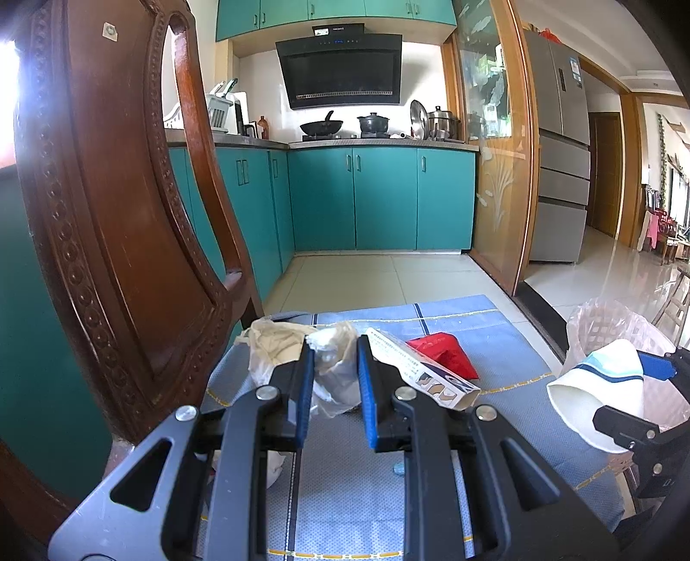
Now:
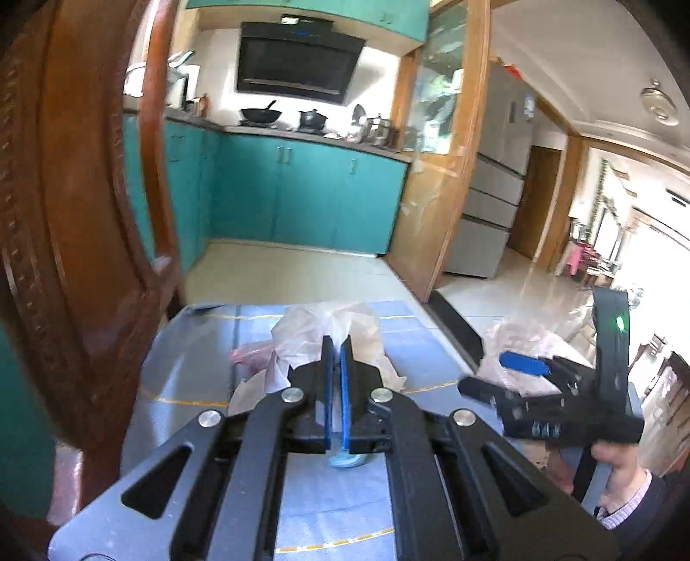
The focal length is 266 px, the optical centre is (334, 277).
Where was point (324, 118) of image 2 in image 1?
[386, 119]
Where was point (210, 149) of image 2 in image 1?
[279, 168]
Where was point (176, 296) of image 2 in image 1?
[250, 308]
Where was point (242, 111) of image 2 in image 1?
[301, 127]
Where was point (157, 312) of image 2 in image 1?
[228, 325]
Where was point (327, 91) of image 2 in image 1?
[381, 93]
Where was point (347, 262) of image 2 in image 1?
[433, 262]
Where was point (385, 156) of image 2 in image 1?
[453, 149]
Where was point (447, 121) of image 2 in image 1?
[502, 101]
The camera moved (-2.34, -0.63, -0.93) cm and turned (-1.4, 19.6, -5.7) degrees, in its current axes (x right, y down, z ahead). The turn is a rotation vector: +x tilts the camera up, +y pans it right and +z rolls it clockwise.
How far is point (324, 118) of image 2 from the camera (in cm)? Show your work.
Same point in image 1: (386, 119)
Lens distortion: too large to triangulate
Depth ≈ 166.2 cm
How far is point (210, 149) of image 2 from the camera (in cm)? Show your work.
Same point in image 1: (279, 168)
Lens distortion: too large to triangulate
Depth ≈ 122.1 cm
